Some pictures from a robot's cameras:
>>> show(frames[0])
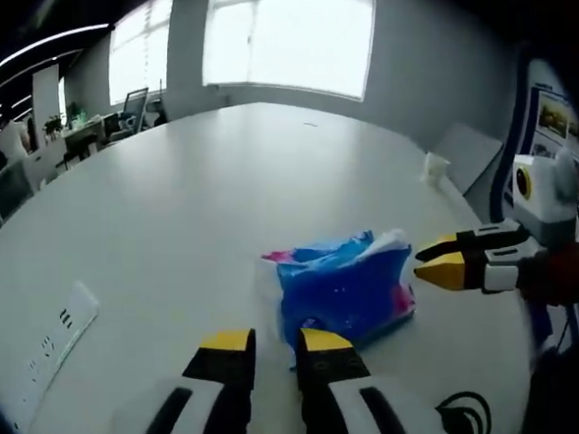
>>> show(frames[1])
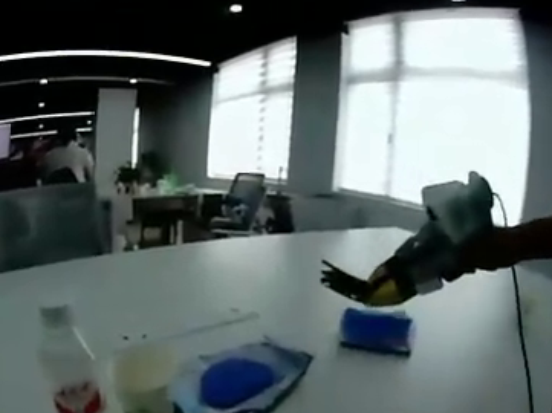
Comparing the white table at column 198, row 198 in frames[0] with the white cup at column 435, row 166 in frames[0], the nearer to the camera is the white table.
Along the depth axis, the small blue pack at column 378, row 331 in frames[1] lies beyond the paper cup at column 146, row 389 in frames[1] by 24.2 centimetres.
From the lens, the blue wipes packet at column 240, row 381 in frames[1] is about 37.4 centimetres away.
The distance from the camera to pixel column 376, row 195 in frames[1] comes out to 287.6 centimetres.
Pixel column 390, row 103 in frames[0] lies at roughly 144.9 centimetres from the camera.
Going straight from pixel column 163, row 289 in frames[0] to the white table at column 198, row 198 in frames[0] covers 15.6 centimetres.
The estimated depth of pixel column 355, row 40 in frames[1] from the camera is 295.8 centimetres.
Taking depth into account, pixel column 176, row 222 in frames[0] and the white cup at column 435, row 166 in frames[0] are 59.3 centimetres apart.
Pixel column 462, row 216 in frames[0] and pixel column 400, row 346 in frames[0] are 35.9 centimetres apart.
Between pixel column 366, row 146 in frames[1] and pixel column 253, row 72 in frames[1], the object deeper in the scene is pixel column 253, row 72 in frames[1].
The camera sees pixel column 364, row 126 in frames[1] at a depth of 298.1 centimetres.
